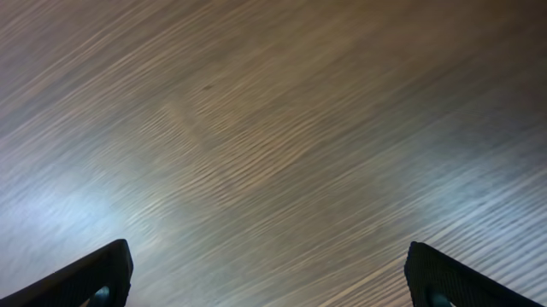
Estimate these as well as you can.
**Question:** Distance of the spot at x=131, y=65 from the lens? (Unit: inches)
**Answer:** Maybe 9 in.

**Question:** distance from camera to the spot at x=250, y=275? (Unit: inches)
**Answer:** 9 in from the camera.

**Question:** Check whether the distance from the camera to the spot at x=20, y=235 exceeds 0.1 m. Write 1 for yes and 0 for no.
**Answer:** 1

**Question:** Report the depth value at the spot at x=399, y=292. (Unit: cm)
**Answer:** Looks like 24 cm.

